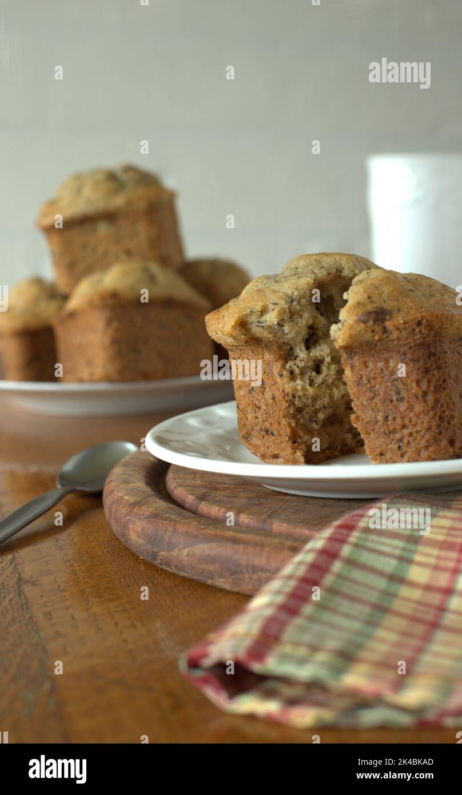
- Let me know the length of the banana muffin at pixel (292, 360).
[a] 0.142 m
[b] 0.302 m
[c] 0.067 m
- c
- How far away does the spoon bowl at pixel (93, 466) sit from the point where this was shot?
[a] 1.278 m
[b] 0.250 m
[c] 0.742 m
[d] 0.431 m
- d
